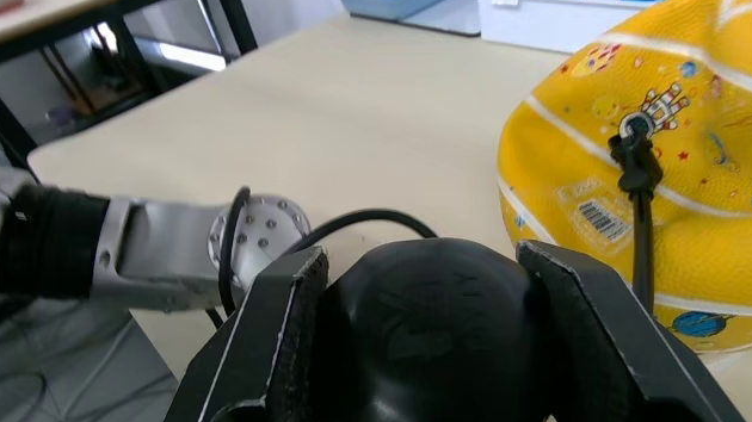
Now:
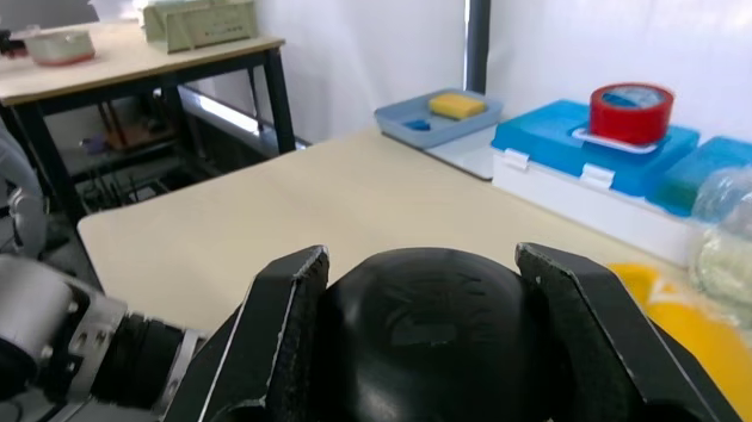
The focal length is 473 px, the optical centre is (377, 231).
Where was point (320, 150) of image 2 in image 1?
[286, 44]
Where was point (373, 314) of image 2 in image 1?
on the gripper
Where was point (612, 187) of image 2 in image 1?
out of view
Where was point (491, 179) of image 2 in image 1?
[478, 33]
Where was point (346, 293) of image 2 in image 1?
on the gripper
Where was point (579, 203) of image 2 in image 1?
[584, 29]
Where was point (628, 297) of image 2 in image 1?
on the gripper
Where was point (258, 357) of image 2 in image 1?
on the gripper
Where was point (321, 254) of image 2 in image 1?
on the gripper
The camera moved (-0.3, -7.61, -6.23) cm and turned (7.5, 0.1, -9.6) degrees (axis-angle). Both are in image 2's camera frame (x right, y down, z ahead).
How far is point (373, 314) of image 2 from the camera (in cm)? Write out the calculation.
Match in image 1: it moves with the camera, so can't triangulate
Depth by eye ≈ 7.7 cm
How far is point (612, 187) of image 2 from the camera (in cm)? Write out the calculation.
Match in image 1: out of view, so can't triangulate
Depth by eye ≈ 55.0 cm
